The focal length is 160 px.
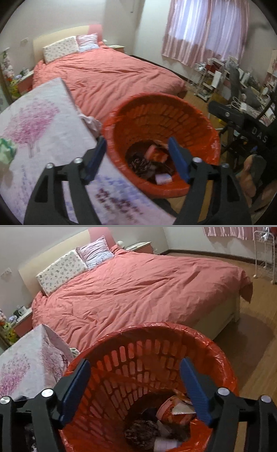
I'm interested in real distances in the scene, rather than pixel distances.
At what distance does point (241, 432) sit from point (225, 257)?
7.485 feet

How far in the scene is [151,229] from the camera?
7.724 ft

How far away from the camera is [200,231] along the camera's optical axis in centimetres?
191.8

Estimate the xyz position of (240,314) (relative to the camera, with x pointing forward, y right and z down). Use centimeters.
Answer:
(110.5, 83.7, -18.0)

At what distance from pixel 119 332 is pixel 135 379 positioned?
13.4 centimetres

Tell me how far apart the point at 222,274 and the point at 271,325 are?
2.005 feet

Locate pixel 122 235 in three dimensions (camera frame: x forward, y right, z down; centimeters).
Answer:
(215.5, -26.4, -166.9)

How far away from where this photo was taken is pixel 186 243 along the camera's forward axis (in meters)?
2.307

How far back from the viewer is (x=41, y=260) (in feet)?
5.452

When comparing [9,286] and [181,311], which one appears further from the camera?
[9,286]

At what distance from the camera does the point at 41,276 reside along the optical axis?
5.450ft

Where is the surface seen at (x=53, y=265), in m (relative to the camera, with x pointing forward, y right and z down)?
(1.701, -1.118, -0.943)

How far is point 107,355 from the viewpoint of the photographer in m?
0.319

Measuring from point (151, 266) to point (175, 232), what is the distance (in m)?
1.768

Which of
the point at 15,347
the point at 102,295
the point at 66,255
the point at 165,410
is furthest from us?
the point at 66,255

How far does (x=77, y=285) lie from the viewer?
159.0 cm

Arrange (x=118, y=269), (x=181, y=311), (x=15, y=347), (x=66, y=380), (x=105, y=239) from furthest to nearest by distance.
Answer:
(x=105, y=239) → (x=118, y=269) → (x=181, y=311) → (x=15, y=347) → (x=66, y=380)

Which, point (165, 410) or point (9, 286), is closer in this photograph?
point (165, 410)

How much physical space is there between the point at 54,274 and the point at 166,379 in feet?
6.498

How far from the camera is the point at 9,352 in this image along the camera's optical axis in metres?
0.416

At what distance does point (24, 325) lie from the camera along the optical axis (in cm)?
168.8

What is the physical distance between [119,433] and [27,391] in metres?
0.230

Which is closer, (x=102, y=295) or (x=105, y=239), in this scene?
(x=102, y=295)
